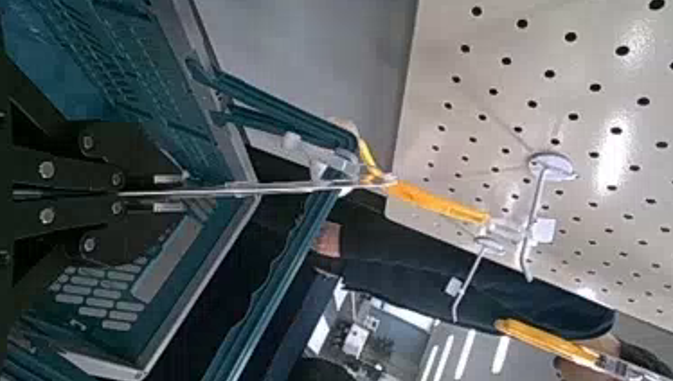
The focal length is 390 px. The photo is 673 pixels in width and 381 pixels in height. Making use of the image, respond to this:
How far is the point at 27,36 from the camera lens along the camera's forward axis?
30.9 centimetres

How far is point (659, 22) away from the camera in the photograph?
0.206 m

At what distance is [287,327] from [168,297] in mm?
1195

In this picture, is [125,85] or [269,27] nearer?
[125,85]

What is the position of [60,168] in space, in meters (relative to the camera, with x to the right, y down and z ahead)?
(-0.067, -0.005, 0.095)

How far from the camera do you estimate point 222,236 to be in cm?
37.9

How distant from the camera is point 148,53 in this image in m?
0.269

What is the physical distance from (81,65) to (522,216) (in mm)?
432

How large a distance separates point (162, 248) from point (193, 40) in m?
0.212

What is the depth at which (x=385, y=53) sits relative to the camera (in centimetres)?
35.5

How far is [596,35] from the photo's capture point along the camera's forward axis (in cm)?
22.5

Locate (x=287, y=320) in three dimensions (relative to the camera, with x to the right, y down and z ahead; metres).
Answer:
(-0.188, 0.498, 1.475)

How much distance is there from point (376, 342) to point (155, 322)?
224.92 inches

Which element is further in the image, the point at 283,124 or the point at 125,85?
the point at 125,85

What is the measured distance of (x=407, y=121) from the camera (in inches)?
14.22

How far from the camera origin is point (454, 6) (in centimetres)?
25.2

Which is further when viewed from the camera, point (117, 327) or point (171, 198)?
point (117, 327)

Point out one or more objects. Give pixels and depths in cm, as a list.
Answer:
- card [439,202]: 30.8 cm
